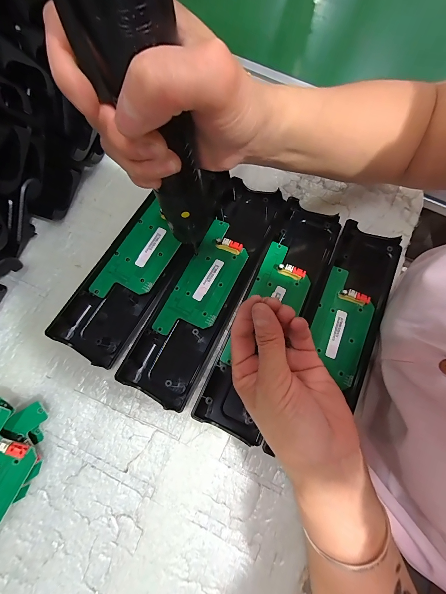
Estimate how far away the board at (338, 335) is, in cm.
26.1
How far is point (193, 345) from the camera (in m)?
0.263
